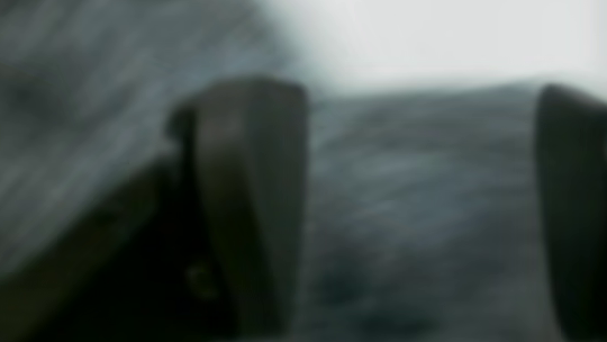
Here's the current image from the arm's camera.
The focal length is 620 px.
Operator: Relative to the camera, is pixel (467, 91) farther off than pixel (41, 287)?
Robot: Yep.
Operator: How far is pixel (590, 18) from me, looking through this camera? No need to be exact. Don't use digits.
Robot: Eight inches.
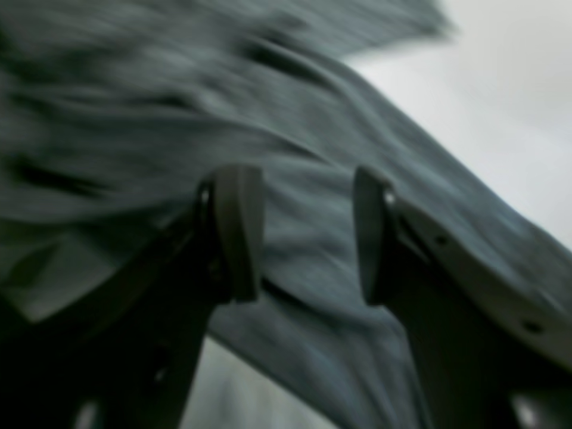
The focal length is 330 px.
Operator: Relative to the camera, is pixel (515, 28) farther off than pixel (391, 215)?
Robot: Yep.
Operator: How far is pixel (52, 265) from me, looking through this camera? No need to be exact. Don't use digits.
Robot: Six inches.
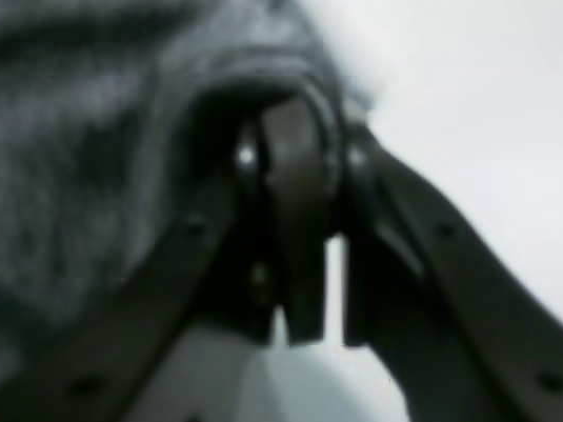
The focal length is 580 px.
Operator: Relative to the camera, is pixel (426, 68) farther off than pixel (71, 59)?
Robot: Yep.
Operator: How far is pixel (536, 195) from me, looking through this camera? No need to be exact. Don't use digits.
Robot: Nine inches.
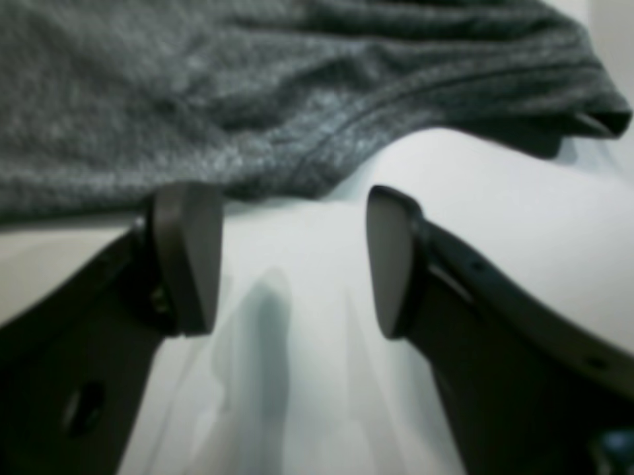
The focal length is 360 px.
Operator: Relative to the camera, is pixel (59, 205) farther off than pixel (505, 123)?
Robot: Nope.
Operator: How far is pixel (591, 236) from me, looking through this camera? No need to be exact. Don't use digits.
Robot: Seven inches.
